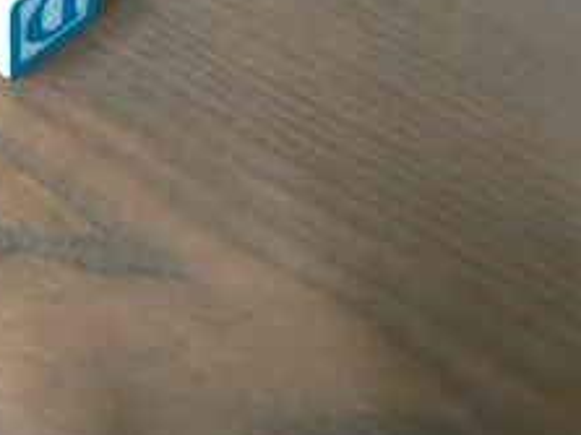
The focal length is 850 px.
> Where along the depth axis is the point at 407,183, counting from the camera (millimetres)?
220
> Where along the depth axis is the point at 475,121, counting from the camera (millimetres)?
235
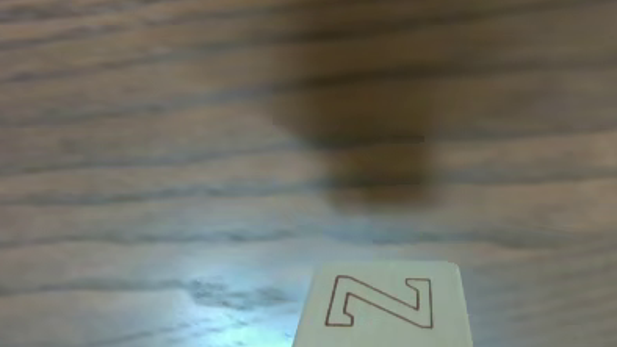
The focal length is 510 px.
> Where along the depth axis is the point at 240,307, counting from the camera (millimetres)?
155
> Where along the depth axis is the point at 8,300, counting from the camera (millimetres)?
160
